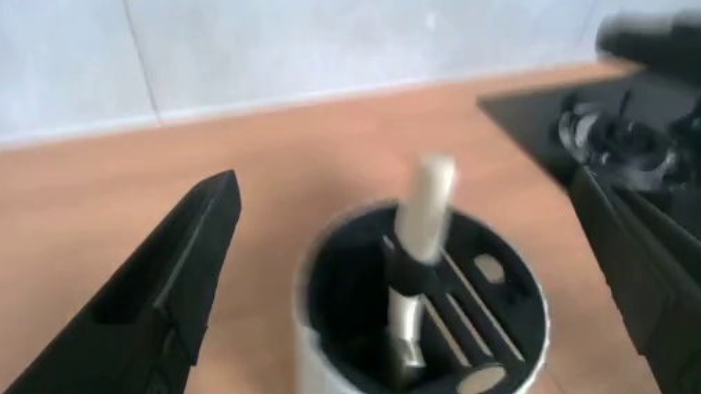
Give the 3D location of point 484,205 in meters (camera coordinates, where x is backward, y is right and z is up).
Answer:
(-0.616, 0.189, -0.011)

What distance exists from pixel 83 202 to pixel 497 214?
1.717 feet

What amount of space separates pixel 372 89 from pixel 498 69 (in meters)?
0.29

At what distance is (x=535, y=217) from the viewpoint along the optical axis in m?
0.61

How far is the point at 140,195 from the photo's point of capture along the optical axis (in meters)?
0.56

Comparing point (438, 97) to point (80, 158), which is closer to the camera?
point (80, 158)

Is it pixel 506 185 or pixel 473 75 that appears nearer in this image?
pixel 506 185

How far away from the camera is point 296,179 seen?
2.000 ft

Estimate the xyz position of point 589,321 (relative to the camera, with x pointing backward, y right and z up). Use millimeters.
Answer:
(-493, 276, -143)

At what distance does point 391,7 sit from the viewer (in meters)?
0.73

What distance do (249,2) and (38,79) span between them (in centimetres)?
29.7

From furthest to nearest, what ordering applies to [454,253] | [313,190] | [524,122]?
[524,122]
[313,190]
[454,253]

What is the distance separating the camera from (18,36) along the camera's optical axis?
0.56m

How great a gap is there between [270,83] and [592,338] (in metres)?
0.59

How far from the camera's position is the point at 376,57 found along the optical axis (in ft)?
2.57

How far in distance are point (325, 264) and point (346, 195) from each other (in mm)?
337

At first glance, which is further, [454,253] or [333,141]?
[333,141]

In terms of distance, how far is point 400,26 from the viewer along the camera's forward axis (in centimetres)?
75.6

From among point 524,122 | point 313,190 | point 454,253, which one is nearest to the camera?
point 454,253

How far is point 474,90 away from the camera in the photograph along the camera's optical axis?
832 mm

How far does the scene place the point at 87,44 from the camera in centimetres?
59.8

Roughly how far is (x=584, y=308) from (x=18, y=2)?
753mm

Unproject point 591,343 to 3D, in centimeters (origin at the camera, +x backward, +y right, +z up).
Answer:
(-47.2, 26.7, -16.2)
